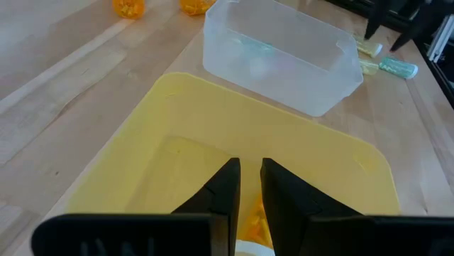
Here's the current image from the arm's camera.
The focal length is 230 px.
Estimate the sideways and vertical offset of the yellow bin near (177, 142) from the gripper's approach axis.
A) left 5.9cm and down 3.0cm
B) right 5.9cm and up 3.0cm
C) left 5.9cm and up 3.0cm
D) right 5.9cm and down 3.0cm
A) left 5.9cm and down 3.0cm

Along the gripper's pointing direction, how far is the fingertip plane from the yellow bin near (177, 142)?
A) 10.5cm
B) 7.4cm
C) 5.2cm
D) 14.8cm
A) 10.5cm

